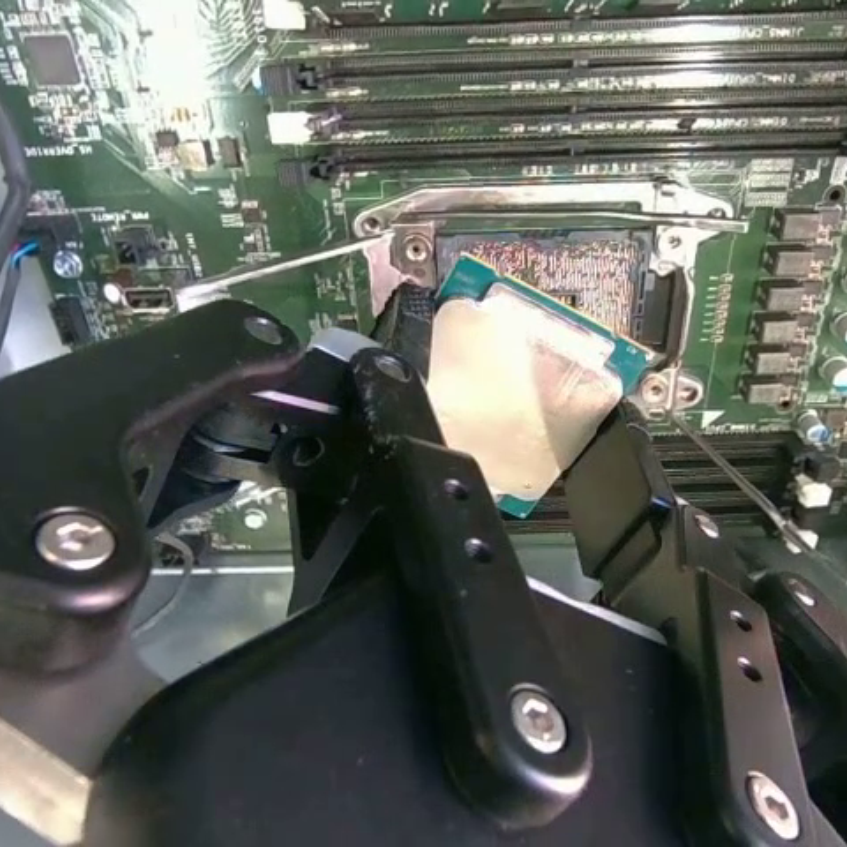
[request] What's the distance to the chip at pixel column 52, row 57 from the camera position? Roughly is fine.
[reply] Around 17 cm.
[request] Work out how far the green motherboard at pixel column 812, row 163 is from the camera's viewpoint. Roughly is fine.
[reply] Around 18 cm.
